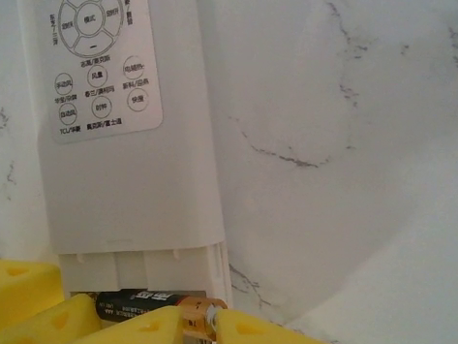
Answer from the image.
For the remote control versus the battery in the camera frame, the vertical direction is up.
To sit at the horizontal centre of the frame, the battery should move right.
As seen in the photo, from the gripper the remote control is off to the left.
